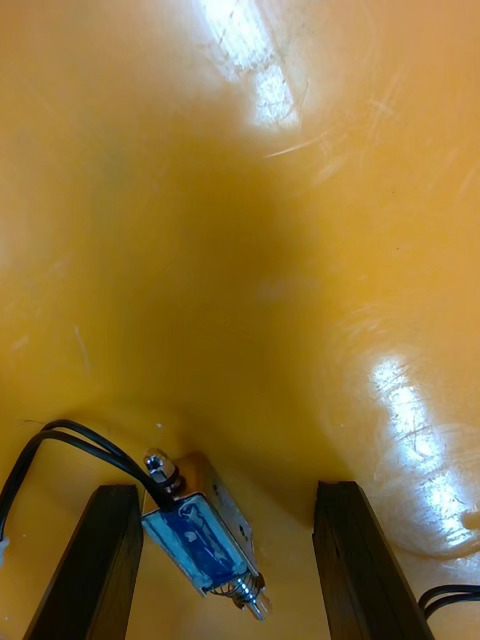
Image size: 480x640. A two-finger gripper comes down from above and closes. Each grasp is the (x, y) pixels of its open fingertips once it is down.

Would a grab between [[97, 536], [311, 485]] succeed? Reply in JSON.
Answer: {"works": true}

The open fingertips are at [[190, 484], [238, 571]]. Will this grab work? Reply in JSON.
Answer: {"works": false, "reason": "too_narrow"}

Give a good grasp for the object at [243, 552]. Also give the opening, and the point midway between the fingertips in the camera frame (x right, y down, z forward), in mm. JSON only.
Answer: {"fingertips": [[153, 560], [286, 501]], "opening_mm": 39, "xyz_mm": [-3, 56, 99]}

